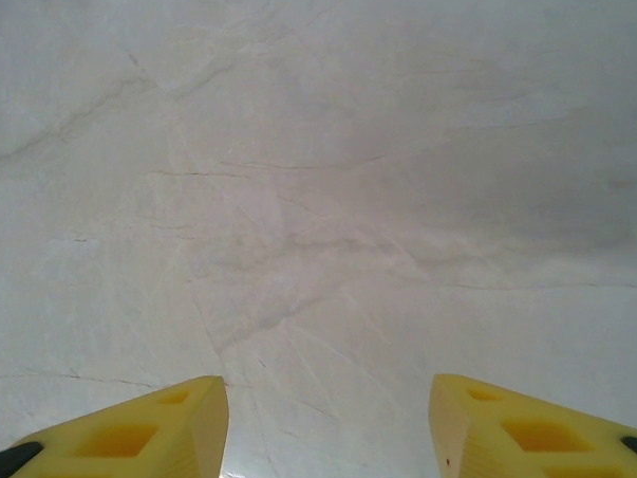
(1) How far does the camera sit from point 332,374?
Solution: 20.2 cm, roughly.
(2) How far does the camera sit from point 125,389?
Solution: 23.0 cm, roughly.
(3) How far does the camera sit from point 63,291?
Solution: 24.9 cm, roughly.
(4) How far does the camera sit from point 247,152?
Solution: 22.7 cm, roughly.
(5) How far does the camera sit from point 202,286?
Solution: 22.5 cm, roughly.
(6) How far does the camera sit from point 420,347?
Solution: 19.2 cm, roughly.
